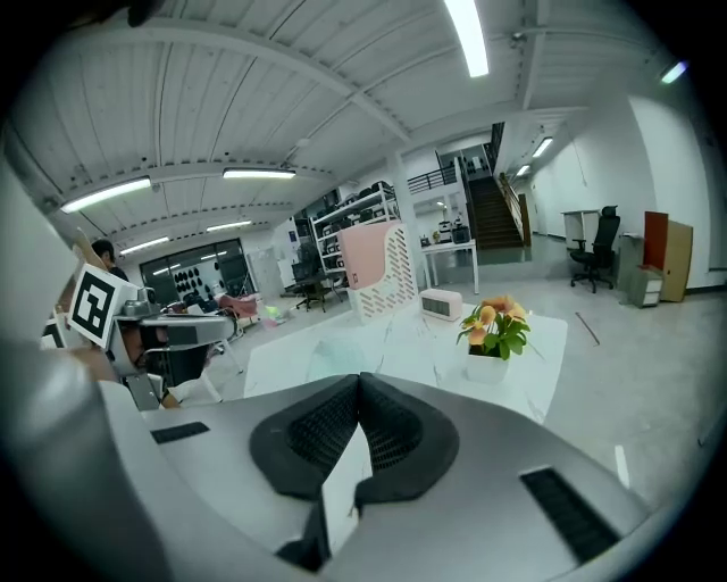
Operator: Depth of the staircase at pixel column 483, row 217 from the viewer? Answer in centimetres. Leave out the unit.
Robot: 379.7
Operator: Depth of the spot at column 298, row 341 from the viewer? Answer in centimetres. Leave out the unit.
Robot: 56.4
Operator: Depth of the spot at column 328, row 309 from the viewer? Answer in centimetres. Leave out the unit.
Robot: 310.2
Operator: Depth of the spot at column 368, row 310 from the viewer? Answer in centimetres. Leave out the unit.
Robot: 57.4
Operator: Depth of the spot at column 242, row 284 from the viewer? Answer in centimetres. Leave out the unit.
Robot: 438.2
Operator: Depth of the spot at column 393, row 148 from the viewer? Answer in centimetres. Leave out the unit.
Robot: 263.3
